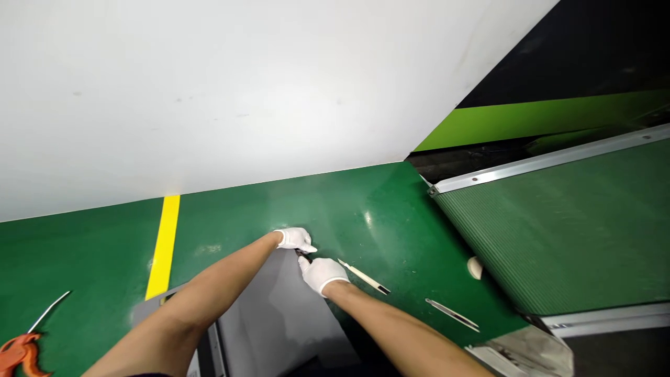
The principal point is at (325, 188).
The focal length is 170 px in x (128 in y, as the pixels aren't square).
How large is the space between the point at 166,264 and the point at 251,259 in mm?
387

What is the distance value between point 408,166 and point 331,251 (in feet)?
1.839

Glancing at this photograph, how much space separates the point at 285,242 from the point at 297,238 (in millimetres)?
35

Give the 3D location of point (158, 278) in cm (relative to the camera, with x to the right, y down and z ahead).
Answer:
(-47.2, 33.6, 47.1)

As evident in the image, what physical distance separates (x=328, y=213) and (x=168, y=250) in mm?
522

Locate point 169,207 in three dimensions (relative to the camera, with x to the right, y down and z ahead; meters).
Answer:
(-0.544, 0.082, 0.582)

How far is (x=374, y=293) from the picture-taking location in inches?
17.81

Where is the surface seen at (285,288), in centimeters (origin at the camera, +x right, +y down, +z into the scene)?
(-9.7, 32.5, 41.0)

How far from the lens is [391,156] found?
67.1 cm

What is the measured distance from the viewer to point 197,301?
218mm

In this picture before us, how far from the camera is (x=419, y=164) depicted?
1640 millimetres

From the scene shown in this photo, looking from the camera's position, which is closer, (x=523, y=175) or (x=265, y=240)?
(x=265, y=240)

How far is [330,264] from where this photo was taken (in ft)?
1.311

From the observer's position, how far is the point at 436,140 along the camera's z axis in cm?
92.8

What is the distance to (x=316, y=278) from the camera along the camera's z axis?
373 mm

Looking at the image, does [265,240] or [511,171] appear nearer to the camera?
[265,240]

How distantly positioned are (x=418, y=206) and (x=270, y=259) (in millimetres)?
561

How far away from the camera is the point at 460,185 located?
0.522 metres

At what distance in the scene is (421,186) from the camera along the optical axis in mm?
687

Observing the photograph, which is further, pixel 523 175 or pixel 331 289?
pixel 523 175

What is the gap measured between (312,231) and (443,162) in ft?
6.143
